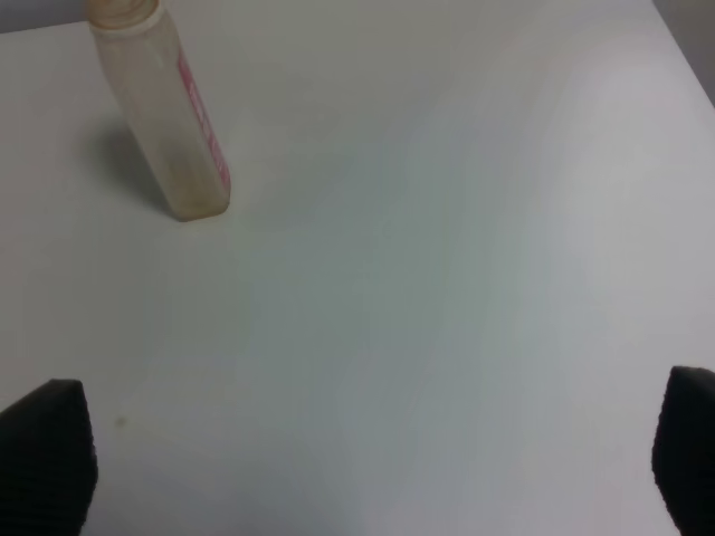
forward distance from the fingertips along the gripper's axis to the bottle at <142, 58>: 248 millimetres.
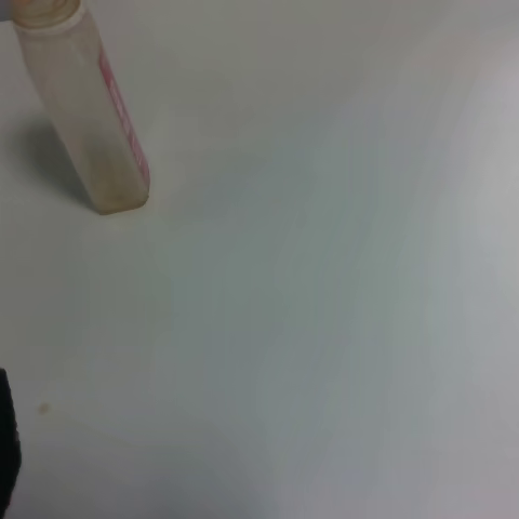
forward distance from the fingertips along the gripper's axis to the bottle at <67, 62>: 249 millimetres.
